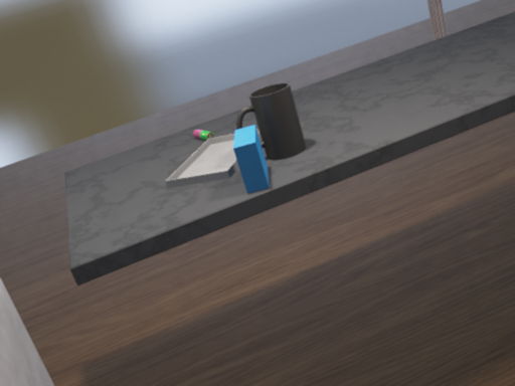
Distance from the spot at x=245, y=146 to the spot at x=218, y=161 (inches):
8.8
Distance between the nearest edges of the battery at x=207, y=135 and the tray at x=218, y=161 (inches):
1.1
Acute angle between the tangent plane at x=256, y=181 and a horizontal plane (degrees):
90
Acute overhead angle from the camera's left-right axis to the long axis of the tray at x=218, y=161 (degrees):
73
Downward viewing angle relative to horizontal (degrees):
20
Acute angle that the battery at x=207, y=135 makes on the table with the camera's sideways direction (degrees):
58
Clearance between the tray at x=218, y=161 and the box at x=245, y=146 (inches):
1.1
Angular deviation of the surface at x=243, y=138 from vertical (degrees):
90
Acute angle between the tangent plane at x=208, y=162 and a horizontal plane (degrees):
0
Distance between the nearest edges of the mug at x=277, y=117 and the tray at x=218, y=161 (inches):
1.2
